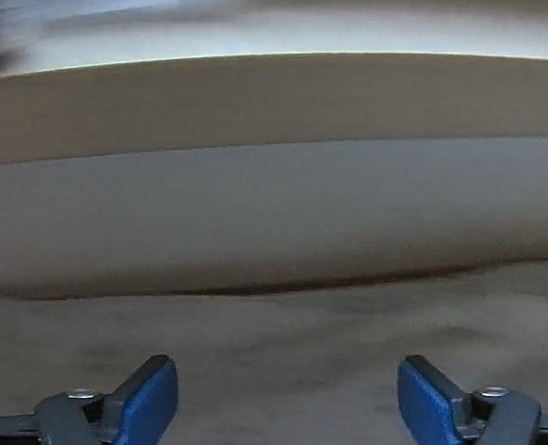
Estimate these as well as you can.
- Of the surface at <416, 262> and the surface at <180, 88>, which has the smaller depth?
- The surface at <180, 88> is closer.
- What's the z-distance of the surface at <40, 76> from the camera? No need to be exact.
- Close to 0.15 m.
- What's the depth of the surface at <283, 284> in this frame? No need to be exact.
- Close to 0.23 m.
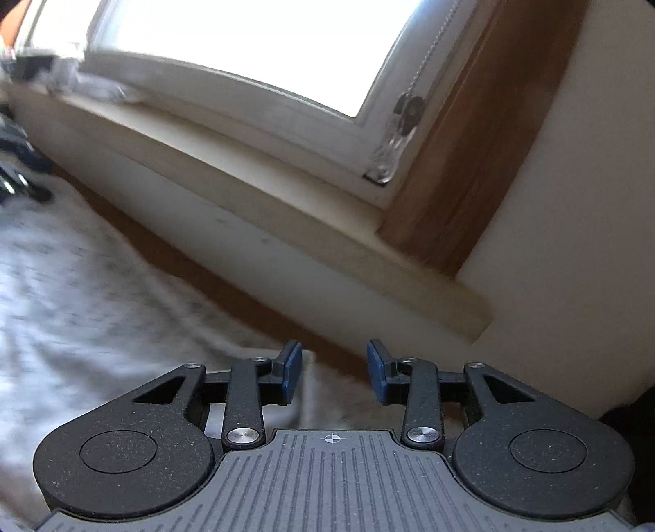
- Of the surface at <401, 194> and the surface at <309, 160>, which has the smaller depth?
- The surface at <401, 194> is closer.
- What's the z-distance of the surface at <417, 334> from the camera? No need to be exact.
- Close to 0.28 m.
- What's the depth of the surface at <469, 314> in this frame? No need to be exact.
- Close to 0.21 m.
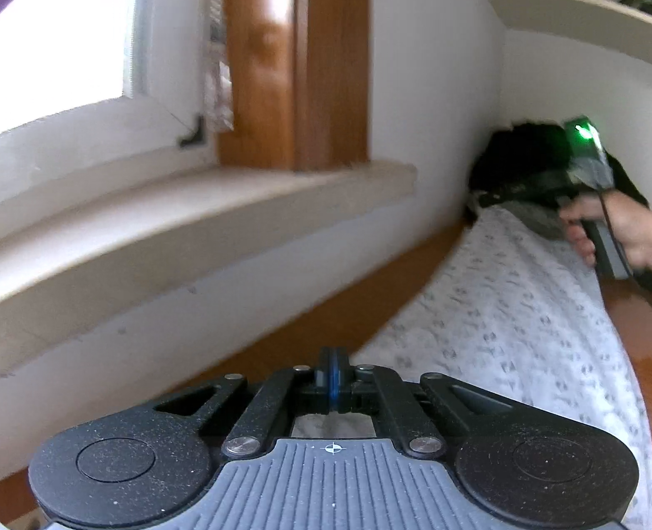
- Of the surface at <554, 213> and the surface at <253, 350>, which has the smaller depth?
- The surface at <253, 350> is closer.
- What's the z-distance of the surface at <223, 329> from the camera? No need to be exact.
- Close to 0.20 m.
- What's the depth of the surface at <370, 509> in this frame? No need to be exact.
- Close to 0.04 m.
